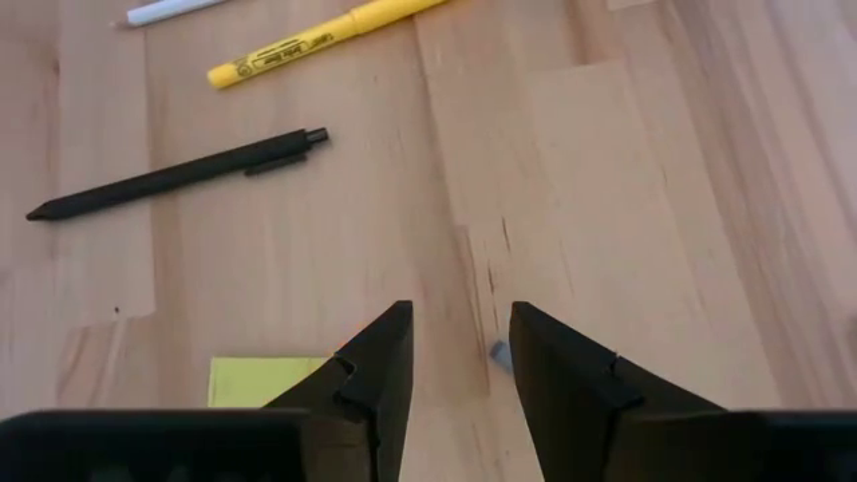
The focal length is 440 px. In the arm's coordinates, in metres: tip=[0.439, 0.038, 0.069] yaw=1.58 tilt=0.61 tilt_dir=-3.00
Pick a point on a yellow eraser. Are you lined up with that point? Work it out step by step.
Yellow eraser: at (248, 380)
Where the gripper would land if lowered vertically: (466, 333)
Error right in the image ≈ -0.089 m
Error up in the image ≈ -0.019 m
Image right, in the arm's axes = (cos(yaw), sin(yaw)) = (cos(1.58), sin(1.58)) = (-0.009, 1.000)
Image up, in the arm's axes = (-sin(yaw), cos(yaw)) = (-1.000, -0.009)
Move = error right × image right + error up × image up = -0.089 × (-0.009, 1.000) + (-0.019) × (-1.000, -0.009) = (0.020, -0.089) m
Target = tip + move = (0.439, 0.038) + (0.020, -0.089) = (0.459, -0.051) m
Length of the move = √(0.020² + (-0.089)²) = 0.091 m
Lined up (within 0.02 m)? 0.091 ≥ 0.02, so no
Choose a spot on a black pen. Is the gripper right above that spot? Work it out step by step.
Black pen: at (277, 151)
Where the gripper would land if lowered vertically: (466, 333)
Error right in the image ≈ -0.083 m
Error up in the image ≈ 0.081 m
Image right, in the arm's axes = (cos(yaw), sin(yaw)) = (cos(1.58), sin(1.58)) = (-0.009, 1.000)
Image up, in the arm's axes = (-sin(yaw), cos(yaw)) = (-1.000, -0.009)
Move = error right × image right + error up × image up = -0.083 × (-0.009, 1.000) + 0.081 × (-1.000, -0.009) = (-0.080, -0.084) m
Target = tip + move = (0.439, 0.038) + (-0.080, -0.084) = (0.359, -0.046) m
Length of the move = √((-0.080)² + (-0.084)²) = 0.116 m
Lined up (within 0.02 m)? 0.116 ≥ 0.02, so no
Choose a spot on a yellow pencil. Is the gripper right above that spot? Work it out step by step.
Yellow pencil: at (355, 22)
Where the gripper would land if lowered vertically: (466, 333)
Error right in the image ≈ -0.050 m
Error up in the image ≈ 0.145 m
Image right, in the arm's axes = (cos(yaw), sin(yaw)) = (cos(1.58), sin(1.58)) = (-0.009, 1.000)
Image up, in the arm's axes = (-sin(yaw), cos(yaw)) = (-1.000, -0.009)
Move = error right × image right + error up × image up = -0.050 × (-0.009, 1.000) + 0.145 × (-1.000, -0.009) = (-0.145, -0.051) m
Target = tip + move = (0.439, 0.038) + (-0.145, -0.051) = (0.294, -0.013) m
Length of the move = √((-0.145)² + (-0.051)²) = 0.154 m
Lined up (within 0.02 m)? 0.154 ≥ 0.02, so no
